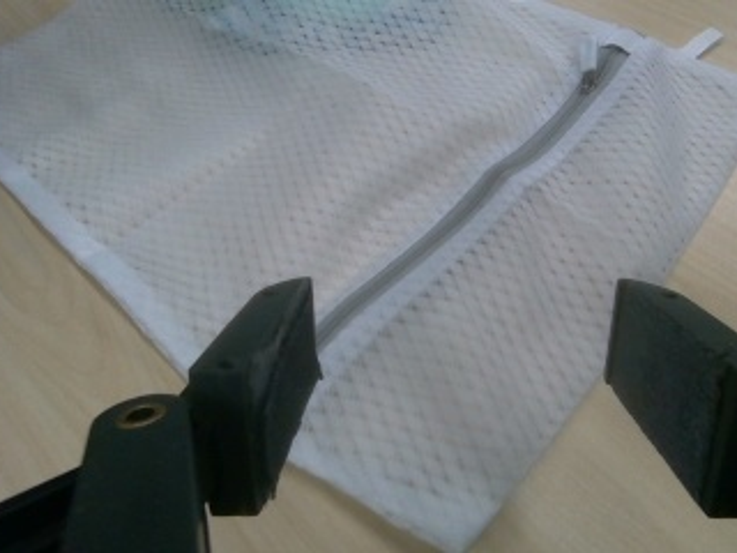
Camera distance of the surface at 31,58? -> Its depth is about 12.7in.
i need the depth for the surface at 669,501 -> About 5.9in from the camera.
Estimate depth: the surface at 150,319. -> I'd estimate 8.3in.
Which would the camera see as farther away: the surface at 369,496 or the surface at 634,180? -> The surface at 634,180 is the more distant one.
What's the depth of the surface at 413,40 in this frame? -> Somewhere near 11.2in.
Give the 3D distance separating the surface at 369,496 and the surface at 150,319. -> I get 4.5in.
